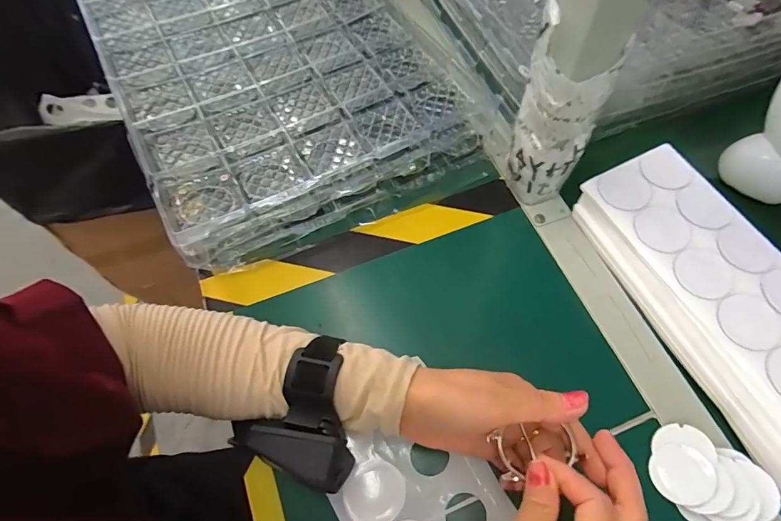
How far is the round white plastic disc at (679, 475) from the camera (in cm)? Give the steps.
Opposite edges: (649, 474), (717, 474)
True span ≈ 4.9 cm
Span in pixels = 717 - 649 = 68 px
Focal length ≈ 420 px
Depth = focal length × true span / span in pixels = 420 × 4.9 / 68 = 30.3 cm
